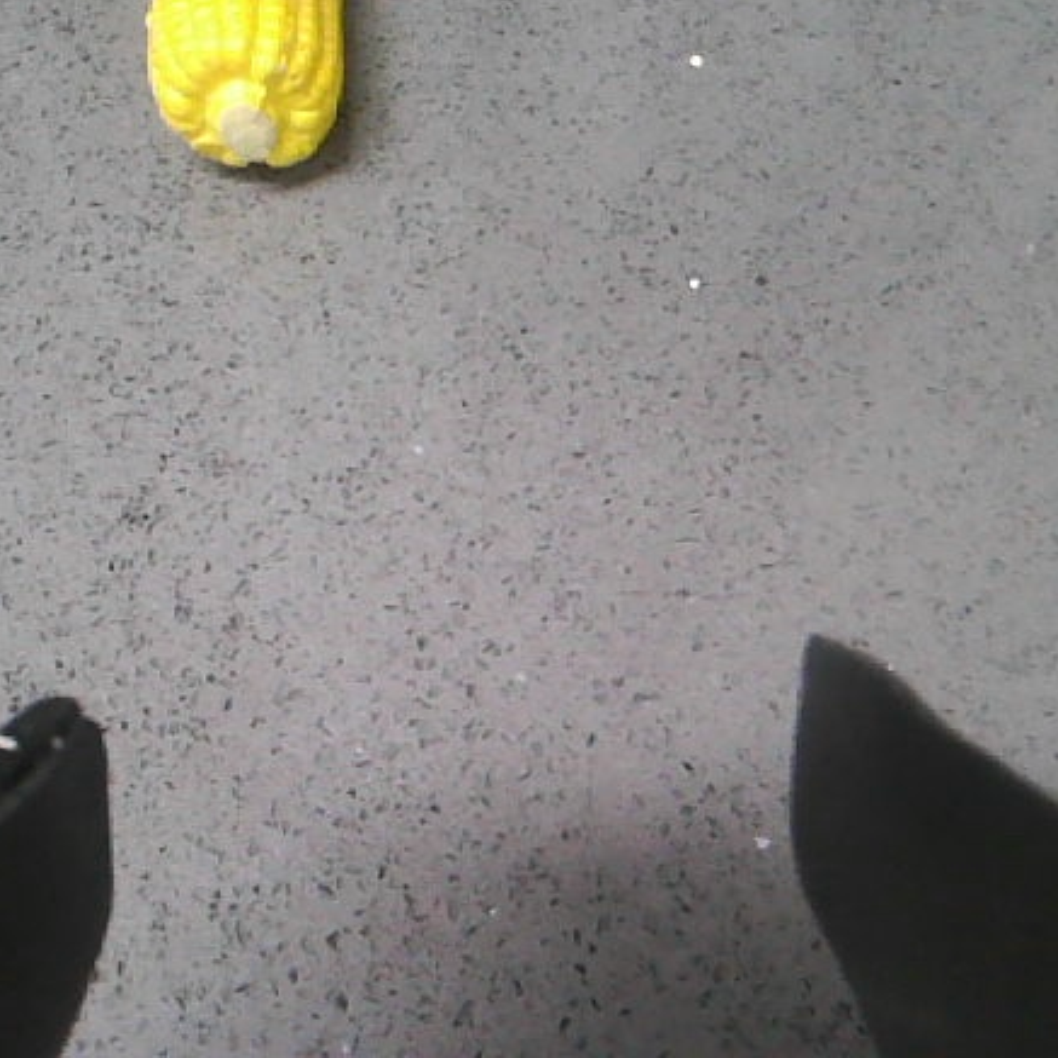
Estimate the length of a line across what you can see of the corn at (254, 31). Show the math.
Physical size ≈ 4.8 cm
Endpoints: (148, 31), (340, 31)
Apparent size = 340 − 148 = 192 px
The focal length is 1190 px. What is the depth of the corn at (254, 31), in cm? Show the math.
Distance = focal length × physical size / apparent size = 1190 × 4.8 / 192 = 29.8 cm
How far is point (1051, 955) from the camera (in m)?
0.074
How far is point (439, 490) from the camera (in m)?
0.279
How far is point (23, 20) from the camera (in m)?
0.355
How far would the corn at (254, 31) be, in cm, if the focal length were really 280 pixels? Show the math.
Distance = focal length × physical size / apparent size = 280 × 4.8 / 192 = 7.0 cm
